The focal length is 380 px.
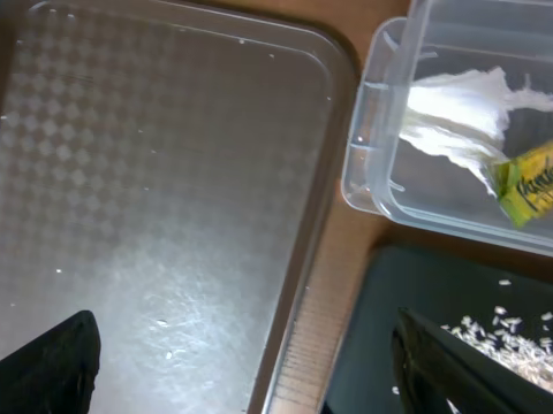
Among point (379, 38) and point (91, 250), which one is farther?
point (91, 250)

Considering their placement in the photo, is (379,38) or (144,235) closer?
(379,38)

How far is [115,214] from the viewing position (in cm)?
30.3

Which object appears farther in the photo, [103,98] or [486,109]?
[103,98]

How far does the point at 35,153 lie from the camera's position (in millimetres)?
302

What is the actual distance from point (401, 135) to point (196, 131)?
0.499 feet

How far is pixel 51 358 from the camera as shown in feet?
0.224

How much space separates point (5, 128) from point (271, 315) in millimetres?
279

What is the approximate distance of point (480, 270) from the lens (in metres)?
0.291

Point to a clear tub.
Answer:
[380,171]

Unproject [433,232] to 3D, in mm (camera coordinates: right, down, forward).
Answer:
(115, 19, 290)

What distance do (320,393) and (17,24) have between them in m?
0.397

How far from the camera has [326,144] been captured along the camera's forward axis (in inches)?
11.35

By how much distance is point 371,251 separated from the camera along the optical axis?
294 millimetres

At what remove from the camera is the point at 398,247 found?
29.2 centimetres

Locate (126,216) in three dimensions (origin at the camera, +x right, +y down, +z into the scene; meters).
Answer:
(-0.126, 0.008, 0.302)

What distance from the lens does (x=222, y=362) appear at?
309 millimetres

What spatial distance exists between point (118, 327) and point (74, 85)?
0.209 metres
